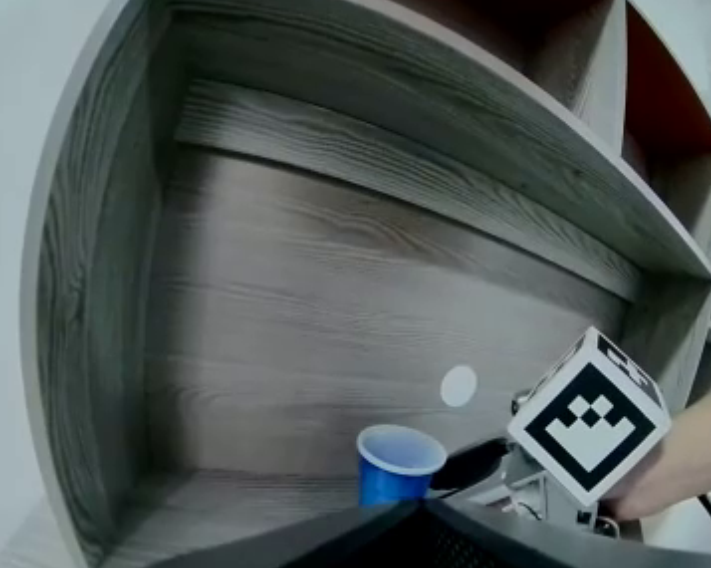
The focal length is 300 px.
> Depth to the point at (630,455), please. I need it in cm.
9.2 cm
> 50 cm — is the point at (496,449) closer than that to the camera? Reply YES or NO.
YES
> How far does the camera sit from the point at (289,517)? I need it in cm.
20.9 cm
> What's the distance between the point at (498,409) and the point at (234,501)? I need it in cm.
30.5 cm
> Which sits further from the lens, the point at (498,409) or the point at (234,501)?
the point at (498,409)
> Work out how far the point at (365,479) is from the camera's viewpoint. I need it in cm.
19.9 cm
> Using depth, how far is the point at (289,517) from the point at (365,479)? I need it in cm.
8.2 cm
